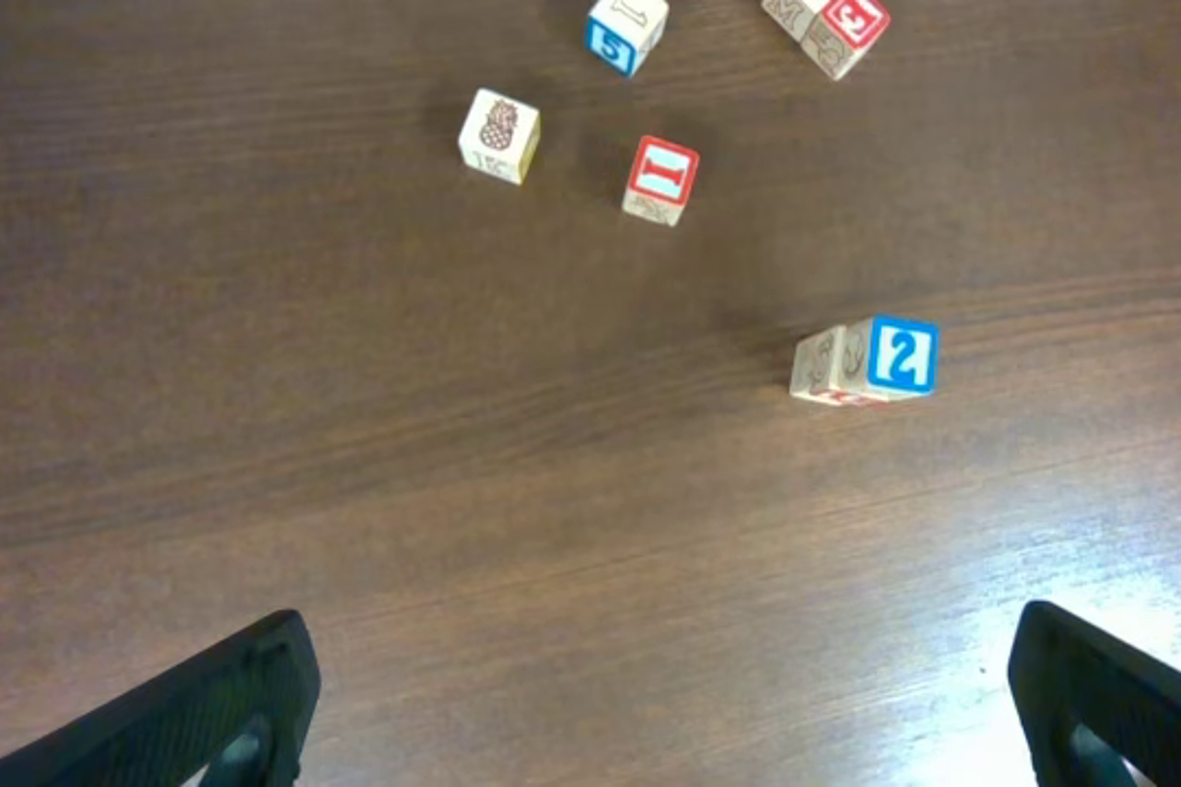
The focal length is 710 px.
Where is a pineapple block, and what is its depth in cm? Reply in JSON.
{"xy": [499, 138], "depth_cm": 34.0}
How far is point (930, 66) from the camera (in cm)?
41.4
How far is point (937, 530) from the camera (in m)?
0.388
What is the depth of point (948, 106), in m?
0.413
